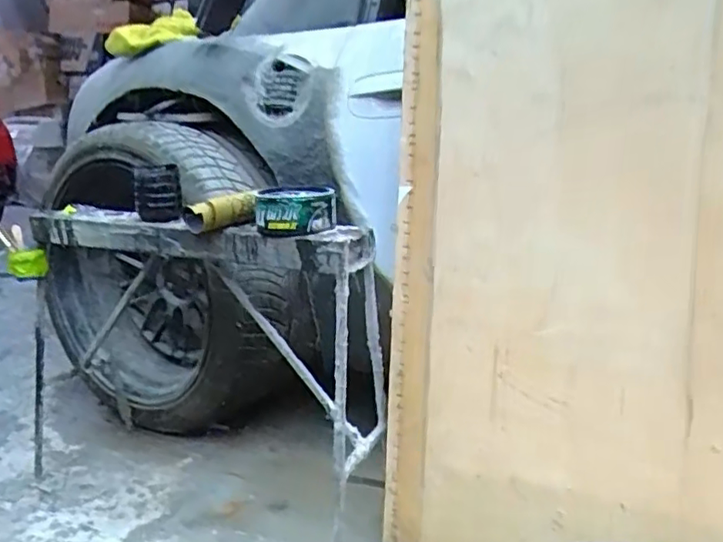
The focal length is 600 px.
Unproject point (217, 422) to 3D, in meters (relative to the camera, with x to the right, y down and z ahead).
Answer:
(-0.324, 0.341, 1.364)

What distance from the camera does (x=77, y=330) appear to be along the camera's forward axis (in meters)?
1.429

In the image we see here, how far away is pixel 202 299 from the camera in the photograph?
1407 millimetres

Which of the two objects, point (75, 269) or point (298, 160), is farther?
point (75, 269)

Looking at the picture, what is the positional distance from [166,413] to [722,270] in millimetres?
1087

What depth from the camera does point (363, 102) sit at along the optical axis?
106.1cm

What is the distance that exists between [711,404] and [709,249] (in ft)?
0.600

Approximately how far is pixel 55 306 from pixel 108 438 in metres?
0.343

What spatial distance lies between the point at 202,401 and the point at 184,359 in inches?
6.91

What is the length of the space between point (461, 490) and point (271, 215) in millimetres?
488

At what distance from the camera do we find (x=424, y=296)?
875 millimetres

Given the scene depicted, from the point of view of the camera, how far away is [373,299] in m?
0.908

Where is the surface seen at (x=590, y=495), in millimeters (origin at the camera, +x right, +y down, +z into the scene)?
(302, 296, 788)

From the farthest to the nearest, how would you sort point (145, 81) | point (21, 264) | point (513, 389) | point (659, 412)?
point (145, 81), point (21, 264), point (513, 389), point (659, 412)

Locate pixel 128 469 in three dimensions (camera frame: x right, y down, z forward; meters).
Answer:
(-0.476, 0.405, 1.241)

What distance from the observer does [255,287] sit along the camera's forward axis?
1190mm

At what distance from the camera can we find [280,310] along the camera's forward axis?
1.215m

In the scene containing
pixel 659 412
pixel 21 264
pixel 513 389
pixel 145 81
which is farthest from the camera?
pixel 145 81

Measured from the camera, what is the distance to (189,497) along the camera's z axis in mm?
1135

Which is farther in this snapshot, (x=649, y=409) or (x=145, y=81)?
(x=145, y=81)

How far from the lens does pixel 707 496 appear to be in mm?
709

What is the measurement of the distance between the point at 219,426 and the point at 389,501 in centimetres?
54.0

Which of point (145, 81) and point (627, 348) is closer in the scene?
point (627, 348)
